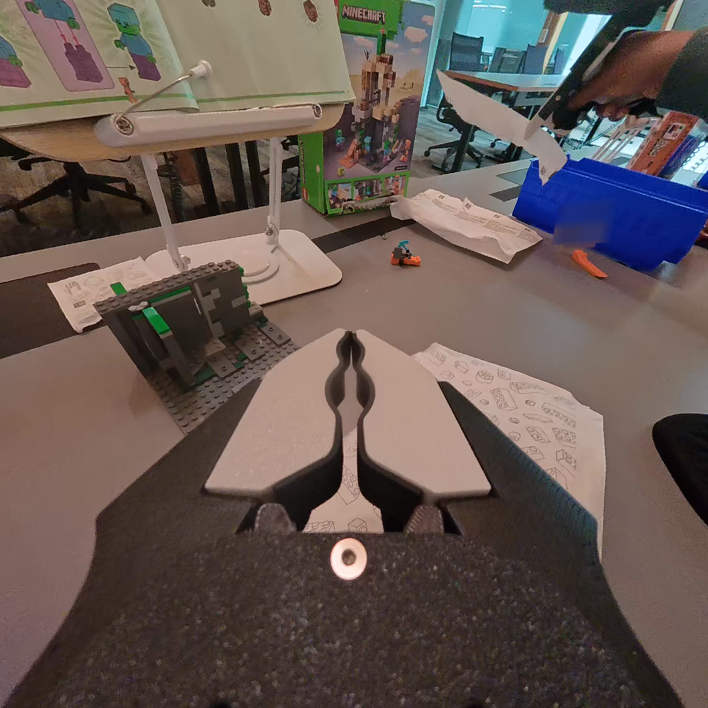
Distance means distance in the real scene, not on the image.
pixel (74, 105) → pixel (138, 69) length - 5.2 cm.
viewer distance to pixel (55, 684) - 3.9 cm.
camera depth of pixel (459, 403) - 8.7 cm.
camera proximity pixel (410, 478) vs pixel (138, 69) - Pixel (410, 478).
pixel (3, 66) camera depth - 17.7 cm.
